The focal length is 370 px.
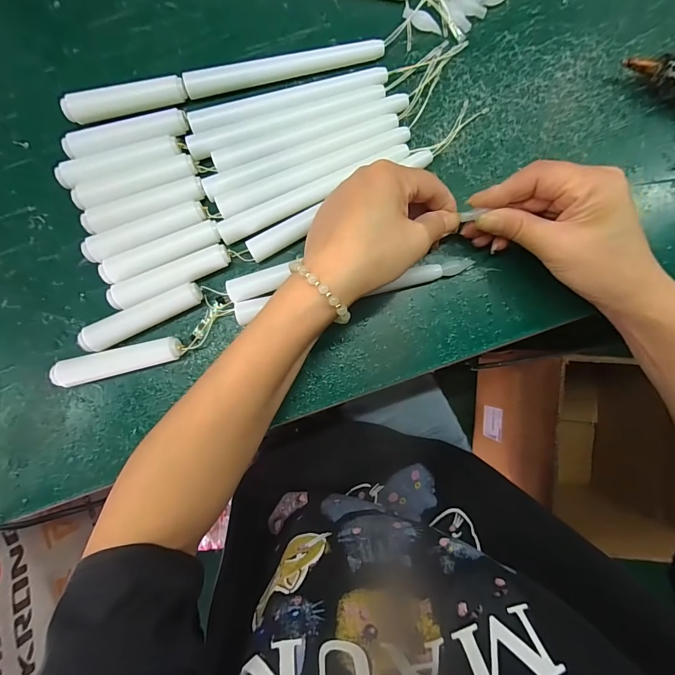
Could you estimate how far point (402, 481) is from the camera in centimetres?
40.8

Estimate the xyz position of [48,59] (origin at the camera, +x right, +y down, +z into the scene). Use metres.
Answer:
(-0.221, -0.212, 0.279)

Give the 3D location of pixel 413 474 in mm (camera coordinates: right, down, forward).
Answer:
(85, 152, 406)

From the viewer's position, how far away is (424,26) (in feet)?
0.906

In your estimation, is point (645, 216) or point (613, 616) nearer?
point (613, 616)

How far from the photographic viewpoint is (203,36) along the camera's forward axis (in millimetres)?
282

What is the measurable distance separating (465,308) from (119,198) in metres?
0.265

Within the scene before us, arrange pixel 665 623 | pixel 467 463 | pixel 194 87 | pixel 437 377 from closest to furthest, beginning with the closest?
pixel 665 623
pixel 194 87
pixel 467 463
pixel 437 377

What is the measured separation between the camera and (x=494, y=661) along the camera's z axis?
193mm

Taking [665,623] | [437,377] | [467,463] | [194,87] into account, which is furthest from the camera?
[437,377]

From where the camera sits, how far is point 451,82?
27.8 centimetres

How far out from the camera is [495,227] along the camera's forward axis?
0.782 ft

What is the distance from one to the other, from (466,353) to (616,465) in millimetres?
501

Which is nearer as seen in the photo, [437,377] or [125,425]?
[125,425]

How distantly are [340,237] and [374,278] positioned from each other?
0.029 m

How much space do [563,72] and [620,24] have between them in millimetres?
58

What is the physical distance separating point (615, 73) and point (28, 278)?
1.544 ft

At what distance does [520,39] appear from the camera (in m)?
0.279

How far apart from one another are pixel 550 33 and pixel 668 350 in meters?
0.249

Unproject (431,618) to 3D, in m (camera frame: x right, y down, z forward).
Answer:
(0.057, 0.171, 0.222)

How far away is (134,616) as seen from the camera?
18.2 centimetres

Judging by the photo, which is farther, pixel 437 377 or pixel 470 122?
pixel 437 377

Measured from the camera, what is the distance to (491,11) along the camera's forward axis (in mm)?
278
